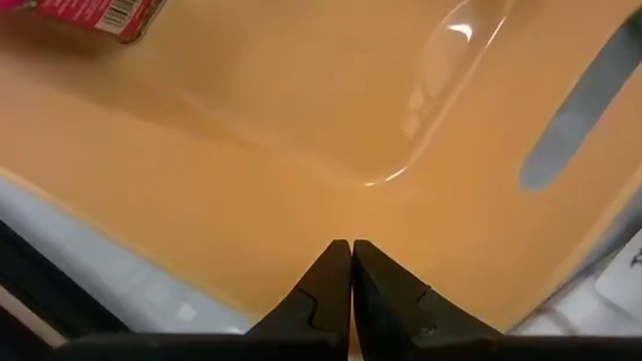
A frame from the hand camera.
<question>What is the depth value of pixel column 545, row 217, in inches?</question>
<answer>About 4.1 in from the camera.</answer>
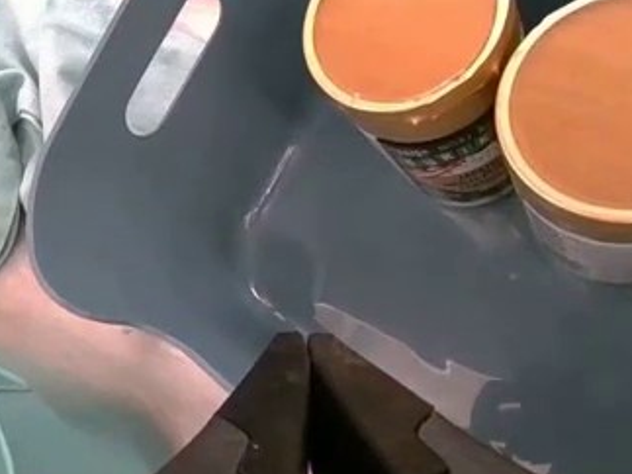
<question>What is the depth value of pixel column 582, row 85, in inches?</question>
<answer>About 6.3 in from the camera.</answer>
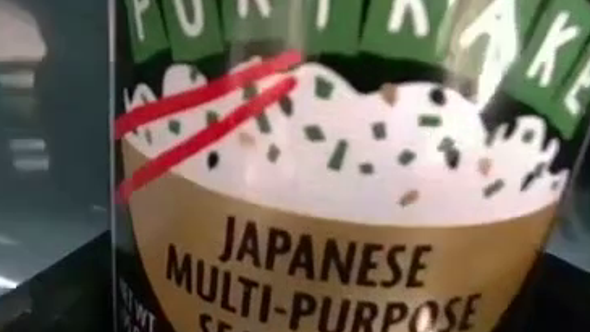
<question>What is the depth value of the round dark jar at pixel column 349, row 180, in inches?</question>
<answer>About 2.2 in from the camera.</answer>
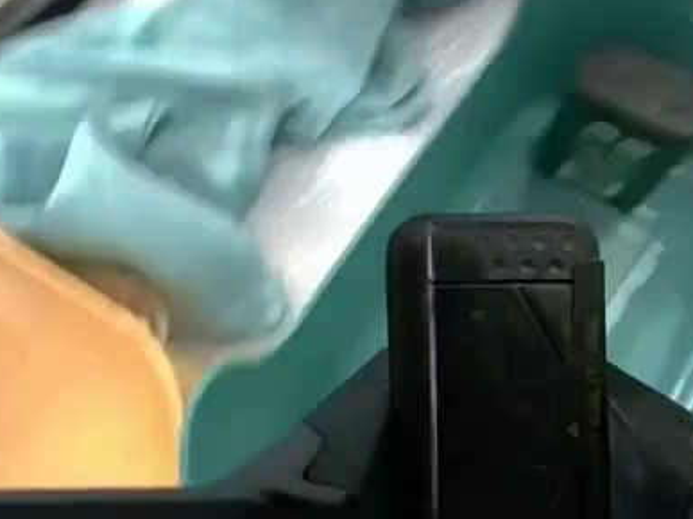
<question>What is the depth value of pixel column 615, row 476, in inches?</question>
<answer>About 2.9 in from the camera.</answer>
